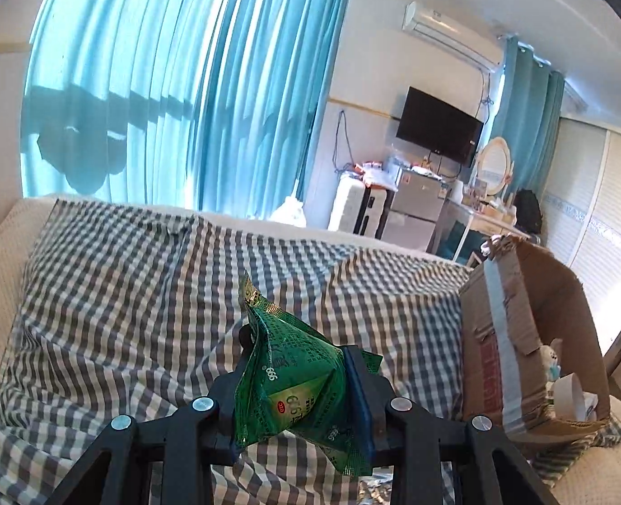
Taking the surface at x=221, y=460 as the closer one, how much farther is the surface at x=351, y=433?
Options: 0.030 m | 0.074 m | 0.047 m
0.030 m
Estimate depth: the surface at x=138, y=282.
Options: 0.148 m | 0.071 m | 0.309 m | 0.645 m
0.309 m
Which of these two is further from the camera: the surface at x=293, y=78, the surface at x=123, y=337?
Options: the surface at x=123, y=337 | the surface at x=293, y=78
the surface at x=293, y=78
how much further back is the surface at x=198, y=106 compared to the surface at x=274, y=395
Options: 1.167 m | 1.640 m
1.640 m
